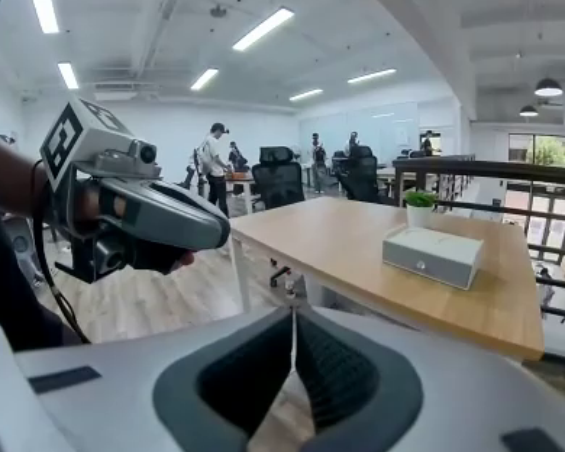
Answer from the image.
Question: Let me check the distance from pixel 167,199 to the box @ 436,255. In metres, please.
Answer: 0.6 metres

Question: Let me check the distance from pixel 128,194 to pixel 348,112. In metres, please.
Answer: 6.5 metres

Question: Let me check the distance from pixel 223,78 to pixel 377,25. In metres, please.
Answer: 4.1 metres

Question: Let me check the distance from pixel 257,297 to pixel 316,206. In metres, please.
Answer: 0.9 metres

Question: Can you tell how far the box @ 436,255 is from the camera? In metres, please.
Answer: 0.5 metres

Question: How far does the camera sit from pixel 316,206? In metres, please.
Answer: 1.3 metres

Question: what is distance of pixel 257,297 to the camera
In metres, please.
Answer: 1.8 metres

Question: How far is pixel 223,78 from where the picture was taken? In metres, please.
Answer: 5.1 metres

